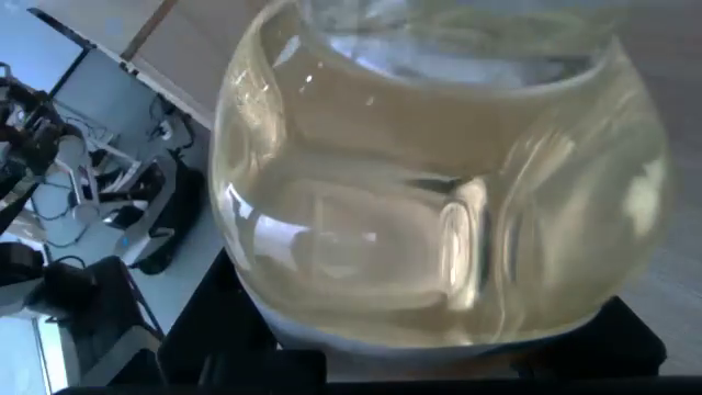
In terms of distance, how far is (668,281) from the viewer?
34.4 centimetres

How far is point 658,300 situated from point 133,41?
0.861 metres

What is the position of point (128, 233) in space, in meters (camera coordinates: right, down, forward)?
(-1.155, 0.214, 1.864)

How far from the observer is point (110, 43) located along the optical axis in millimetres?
646

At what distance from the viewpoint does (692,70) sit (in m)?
0.408

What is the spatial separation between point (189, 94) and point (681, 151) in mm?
818

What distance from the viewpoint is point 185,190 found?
1.921 meters

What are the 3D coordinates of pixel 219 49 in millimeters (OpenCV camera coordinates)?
(-276, -305, 762)

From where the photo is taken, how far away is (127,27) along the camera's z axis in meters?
0.654

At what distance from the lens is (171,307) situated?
179.0cm

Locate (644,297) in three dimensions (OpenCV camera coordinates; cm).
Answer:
(29.1, 10.4, 34.8)

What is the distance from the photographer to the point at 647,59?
1.438ft

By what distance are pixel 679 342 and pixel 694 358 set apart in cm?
1.4

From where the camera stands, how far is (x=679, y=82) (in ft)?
1.346

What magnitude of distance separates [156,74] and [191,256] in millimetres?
1382

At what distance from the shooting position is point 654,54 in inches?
17.19
